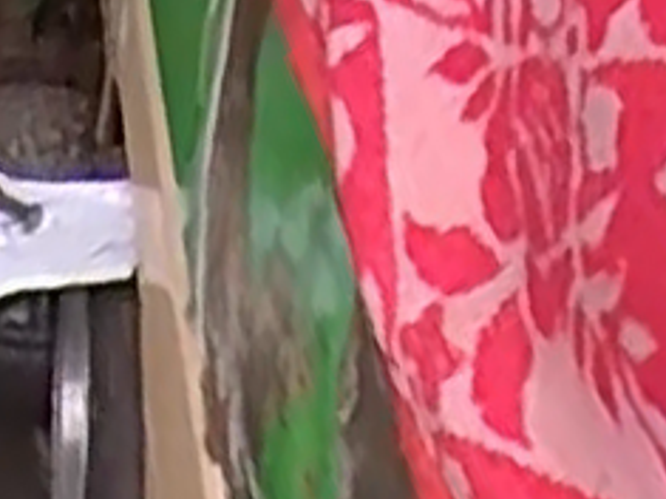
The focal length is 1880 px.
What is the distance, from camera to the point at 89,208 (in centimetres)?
149.6

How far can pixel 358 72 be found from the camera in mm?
755

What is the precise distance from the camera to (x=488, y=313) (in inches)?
25.41

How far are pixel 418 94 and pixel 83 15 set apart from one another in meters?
1.854

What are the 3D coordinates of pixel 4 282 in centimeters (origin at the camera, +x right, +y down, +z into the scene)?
(-26.3, 2.6, 148.7)

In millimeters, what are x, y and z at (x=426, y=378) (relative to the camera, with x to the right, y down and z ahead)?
(32, 45, 657)

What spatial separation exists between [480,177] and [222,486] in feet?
1.415

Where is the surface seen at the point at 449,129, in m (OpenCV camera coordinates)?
(0.043, -0.045, 0.707)

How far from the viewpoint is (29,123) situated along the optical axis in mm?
2379

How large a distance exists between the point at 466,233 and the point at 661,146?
0.176m

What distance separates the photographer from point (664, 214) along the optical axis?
497 millimetres

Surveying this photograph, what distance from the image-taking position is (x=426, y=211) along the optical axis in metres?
0.697

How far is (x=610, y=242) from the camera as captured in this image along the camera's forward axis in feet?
1.763

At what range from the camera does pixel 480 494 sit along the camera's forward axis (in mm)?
607

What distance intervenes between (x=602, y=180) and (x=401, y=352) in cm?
13.7

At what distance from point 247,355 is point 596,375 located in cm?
48.9

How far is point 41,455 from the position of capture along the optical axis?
1899mm
